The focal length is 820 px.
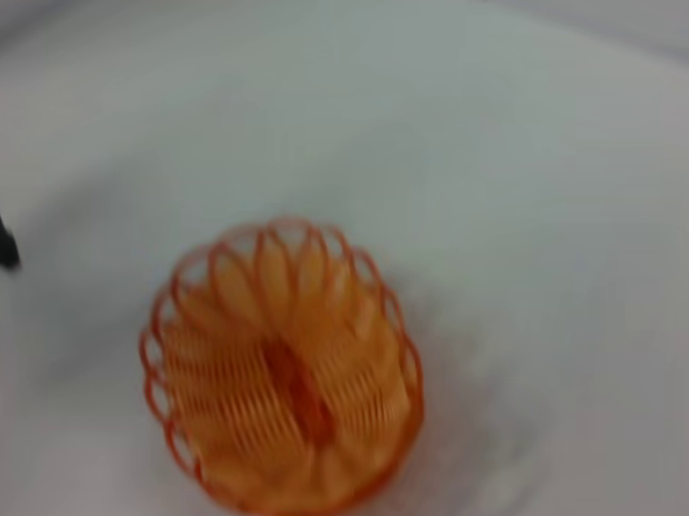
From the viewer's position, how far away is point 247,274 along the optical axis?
0.451 m

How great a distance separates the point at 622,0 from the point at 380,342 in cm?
26.4

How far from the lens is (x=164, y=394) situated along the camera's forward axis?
0.439 meters

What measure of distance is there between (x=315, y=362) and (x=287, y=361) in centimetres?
1.6

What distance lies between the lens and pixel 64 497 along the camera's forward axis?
41.3 centimetres

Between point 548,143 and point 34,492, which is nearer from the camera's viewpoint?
point 34,492

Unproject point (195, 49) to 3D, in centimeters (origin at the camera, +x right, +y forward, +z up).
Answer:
(-12.5, 68.5, 17.4)

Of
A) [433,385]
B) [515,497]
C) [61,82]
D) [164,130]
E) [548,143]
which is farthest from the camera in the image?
[61,82]

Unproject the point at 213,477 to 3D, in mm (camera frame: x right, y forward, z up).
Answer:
(-58, 366, -97)

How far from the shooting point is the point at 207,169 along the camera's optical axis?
0.565m

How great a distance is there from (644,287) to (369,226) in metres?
0.154

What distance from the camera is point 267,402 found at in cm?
41.2

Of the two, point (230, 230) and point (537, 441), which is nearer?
point (537, 441)

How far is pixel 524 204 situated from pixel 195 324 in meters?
0.191

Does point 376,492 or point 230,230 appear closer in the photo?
point 376,492

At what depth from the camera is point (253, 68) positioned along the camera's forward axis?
2.093 ft

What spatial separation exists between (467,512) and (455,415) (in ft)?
0.152

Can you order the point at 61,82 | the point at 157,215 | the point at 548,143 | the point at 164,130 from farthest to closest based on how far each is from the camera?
1. the point at 61,82
2. the point at 164,130
3. the point at 157,215
4. the point at 548,143

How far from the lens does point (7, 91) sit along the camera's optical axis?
0.736 meters

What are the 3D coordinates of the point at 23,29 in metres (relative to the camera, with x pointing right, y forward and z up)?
(-0.319, 0.817, 0.228)

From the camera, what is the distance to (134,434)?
425mm

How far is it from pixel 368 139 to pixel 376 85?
2.29 inches

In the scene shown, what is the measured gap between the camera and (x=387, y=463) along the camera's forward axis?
348mm
